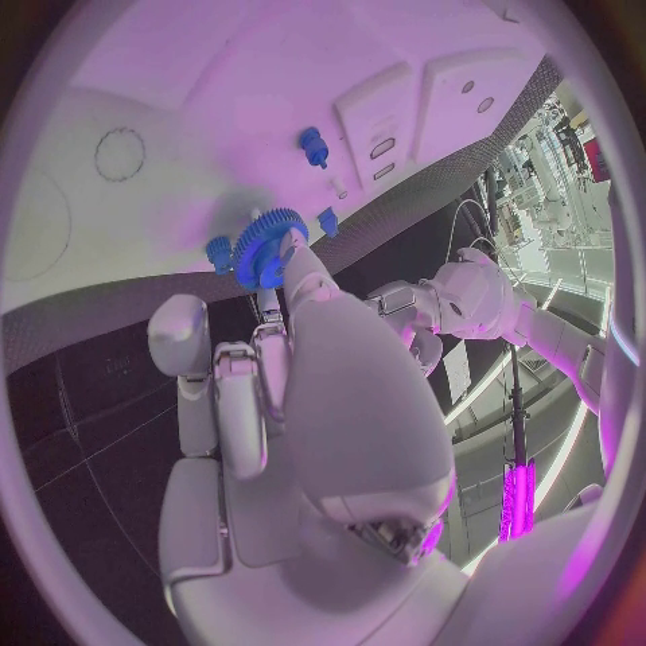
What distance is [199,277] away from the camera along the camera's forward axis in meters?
0.17

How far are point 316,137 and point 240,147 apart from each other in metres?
0.05

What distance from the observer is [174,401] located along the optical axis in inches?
17.99

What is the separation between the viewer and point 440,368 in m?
0.97

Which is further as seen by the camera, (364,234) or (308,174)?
(364,234)

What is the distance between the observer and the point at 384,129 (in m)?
0.10

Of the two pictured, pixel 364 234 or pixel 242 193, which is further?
pixel 364 234

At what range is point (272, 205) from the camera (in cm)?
14.1

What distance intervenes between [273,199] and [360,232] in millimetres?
262

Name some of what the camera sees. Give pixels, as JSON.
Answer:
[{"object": "gear", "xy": [268, 249]}, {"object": "board", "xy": [175, 81]}]

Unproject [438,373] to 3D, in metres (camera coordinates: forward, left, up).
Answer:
(0.977, -0.759, -0.254)

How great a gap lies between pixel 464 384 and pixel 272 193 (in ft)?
4.77

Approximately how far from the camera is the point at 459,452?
228.0cm

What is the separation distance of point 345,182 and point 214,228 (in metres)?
0.13

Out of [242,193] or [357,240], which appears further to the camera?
[357,240]

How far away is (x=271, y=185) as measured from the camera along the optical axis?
0.385ft

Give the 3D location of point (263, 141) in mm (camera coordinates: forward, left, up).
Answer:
(81, 31, 83)

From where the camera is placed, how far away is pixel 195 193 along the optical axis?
83 millimetres
